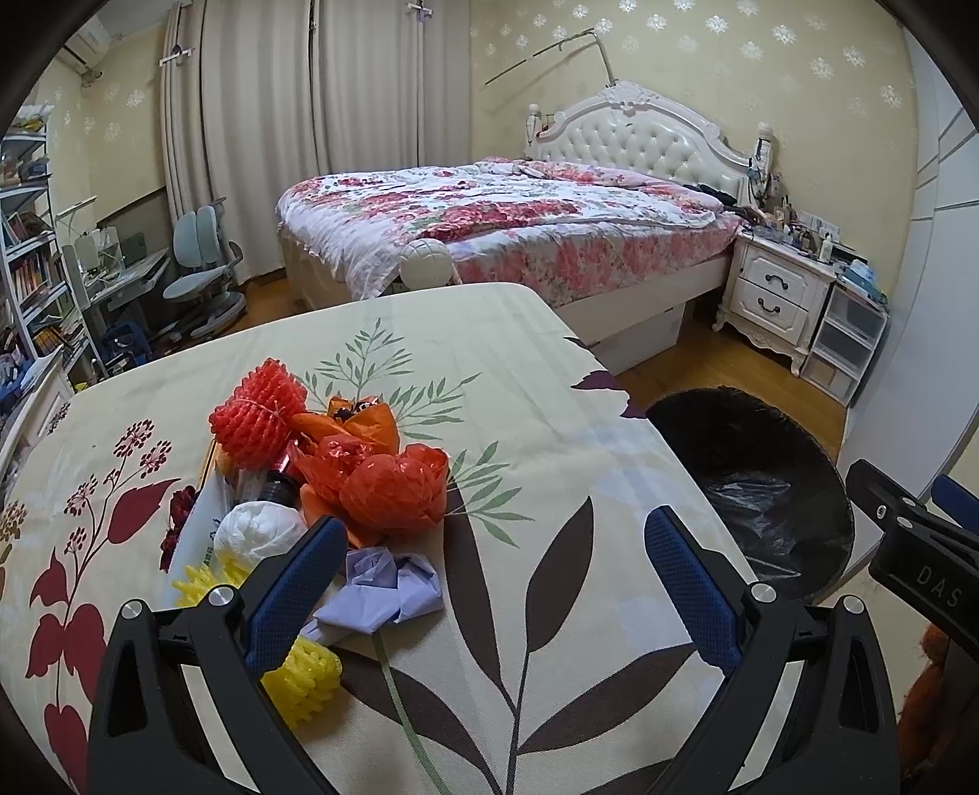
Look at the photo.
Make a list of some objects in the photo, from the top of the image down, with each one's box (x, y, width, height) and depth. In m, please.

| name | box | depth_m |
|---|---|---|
| bed | [278, 81, 472, 291] | 1.014 |
| blue office chair | [163, 205, 83, 135] | 1.647 |
| white nightstand | [713, 231, 123, 145] | 1.321 |
| black trash can | [647, 387, 207, 214] | 0.335 |
| orange plastic bag | [289, 396, 111, 59] | 0.199 |
| red plastic bag | [290, 435, 159, 99] | 0.153 |
| white crumpled plastic bag | [214, 501, 93, 70] | 0.127 |
| purple crumpled paper | [301, 547, 142, 99] | 0.145 |
| yellow foam fruit net | [173, 560, 169, 170] | 0.100 |

